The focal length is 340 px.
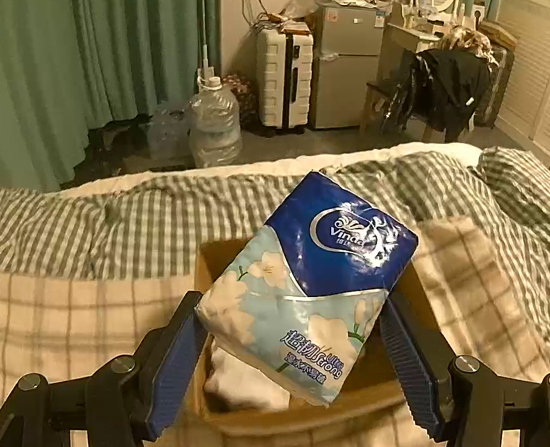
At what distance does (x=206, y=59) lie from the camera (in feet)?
5.991

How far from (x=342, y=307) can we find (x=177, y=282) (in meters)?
0.351

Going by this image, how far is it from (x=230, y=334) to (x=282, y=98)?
1.750m

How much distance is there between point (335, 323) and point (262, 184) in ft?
1.460

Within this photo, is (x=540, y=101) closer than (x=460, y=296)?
No

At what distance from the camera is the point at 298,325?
8.7 centimetres

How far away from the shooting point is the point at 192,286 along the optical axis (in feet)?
1.327

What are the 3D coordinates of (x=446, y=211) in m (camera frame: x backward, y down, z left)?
(-0.464, -0.015, -0.256)

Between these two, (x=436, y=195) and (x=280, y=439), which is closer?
(x=280, y=439)

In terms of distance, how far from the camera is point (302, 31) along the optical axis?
4.950 feet

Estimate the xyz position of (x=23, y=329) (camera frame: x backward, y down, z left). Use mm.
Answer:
(-316, 133, 306)

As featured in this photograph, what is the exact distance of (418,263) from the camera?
0.397m

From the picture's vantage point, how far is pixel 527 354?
291 mm

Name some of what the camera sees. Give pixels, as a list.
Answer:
- open cardboard box (307,419)

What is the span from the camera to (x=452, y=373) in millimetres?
68

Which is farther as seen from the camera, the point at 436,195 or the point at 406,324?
the point at 436,195

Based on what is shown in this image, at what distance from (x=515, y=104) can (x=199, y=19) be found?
7.787ft

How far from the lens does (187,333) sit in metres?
0.093
